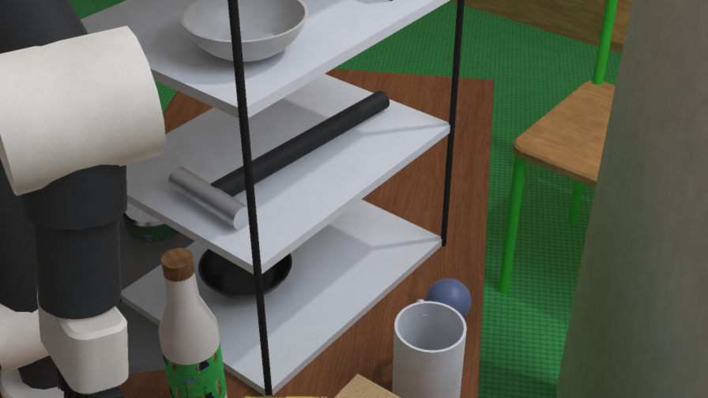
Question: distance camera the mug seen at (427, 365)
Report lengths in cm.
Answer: 92.0

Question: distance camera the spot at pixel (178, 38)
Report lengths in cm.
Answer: 88.9

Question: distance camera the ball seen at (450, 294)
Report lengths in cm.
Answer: 106.4

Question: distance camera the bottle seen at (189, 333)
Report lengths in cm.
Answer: 87.4

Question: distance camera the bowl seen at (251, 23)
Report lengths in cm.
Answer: 89.6

